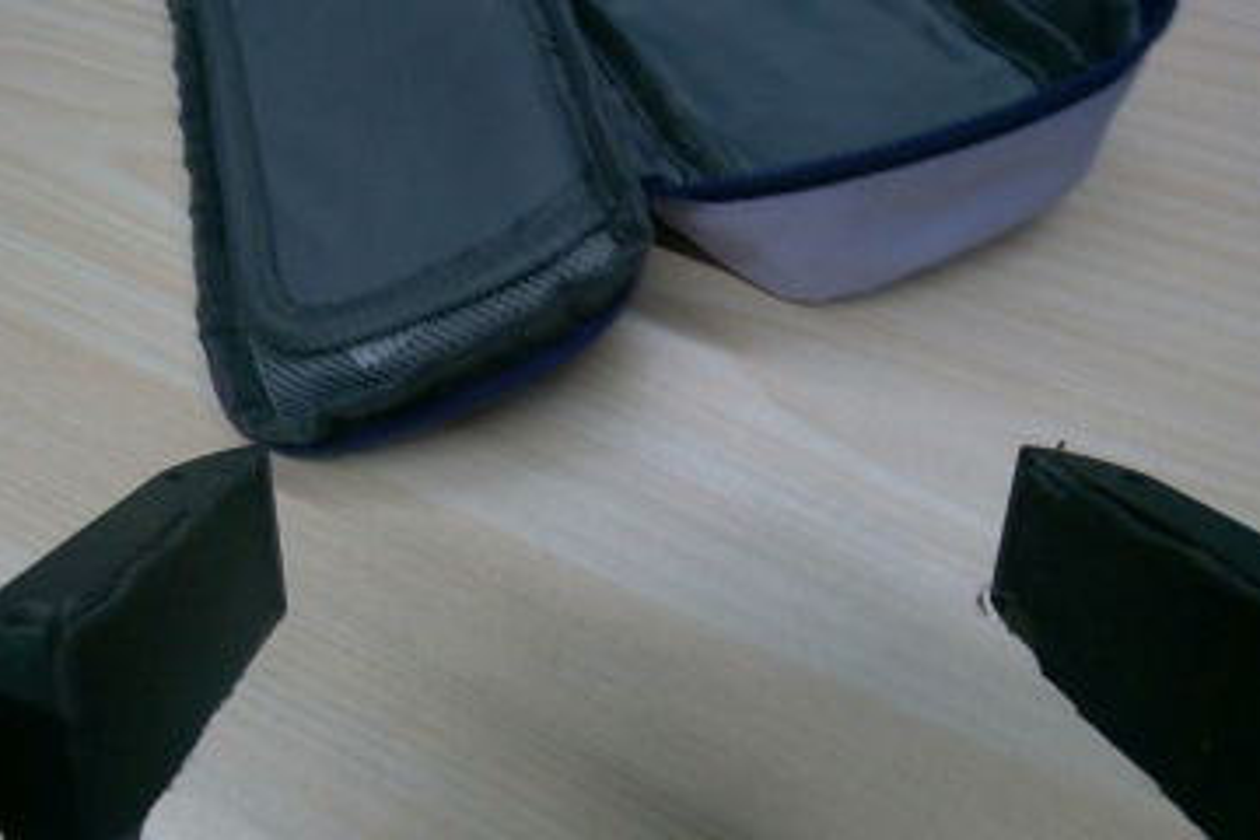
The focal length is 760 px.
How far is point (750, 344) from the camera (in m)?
0.18
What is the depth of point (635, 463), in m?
0.16
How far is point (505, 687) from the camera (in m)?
0.14
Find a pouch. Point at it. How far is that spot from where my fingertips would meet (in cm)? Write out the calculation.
Where the fingertips would meet: at (629, 463), depth ≈ 11.2 cm
Pouch: at (778, 131), depth ≈ 20.5 cm
Forward = object depth − fingertip depth = 20.5 − 11.2 = 9.3 cm
Right of the fingertips ≈ 4.8 cm
Down from the fingertips ≈ -8.4 cm
Distance = √(forward² + right² + down²) = √(9.3² + 4.8² + (-8.4)²) = 13.4 cm
